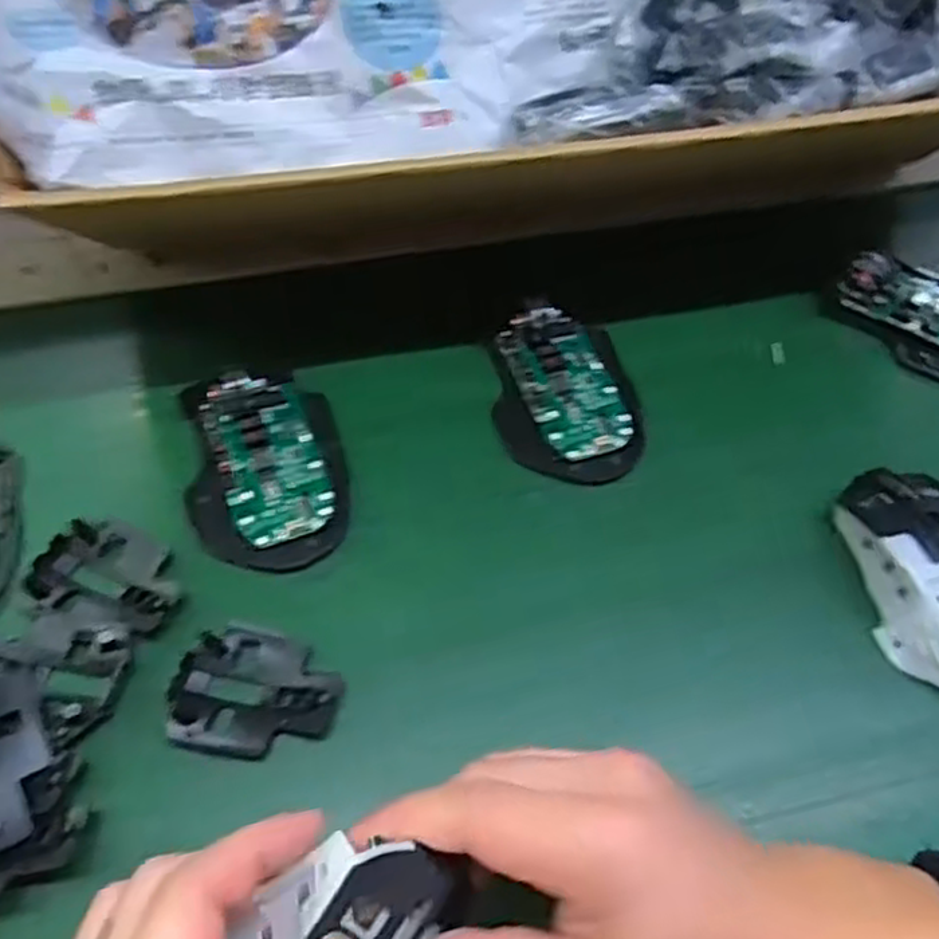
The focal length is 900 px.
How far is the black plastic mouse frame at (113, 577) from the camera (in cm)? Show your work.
Edges: (35, 557), (184, 597)
Real span ≈ 6.8 cm
Span in the image = √((184 - 35)² + (597 - 557)²) = 154 px
Depth = focal length · real span / span in the image = 900 · 6.8 / 154 = 39.7 cm
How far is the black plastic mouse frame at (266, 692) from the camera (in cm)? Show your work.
Edges: (166, 691), (344, 691)
Real span ≈ 7.3 cm
Span in the image = 344 - 166 = 178 px
Depth = focal length · real span / span in the image = 900 · 7.3 / 178 = 36.9 cm
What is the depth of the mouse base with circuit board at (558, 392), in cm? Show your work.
Edges: (567, 311), (567, 482)
Real span ≈ 8.8 cm
Span in the image = 482 - 311 = 171 px
Depth = focal length · real span / span in the image = 900 · 8.8 / 171 = 46.3 cm
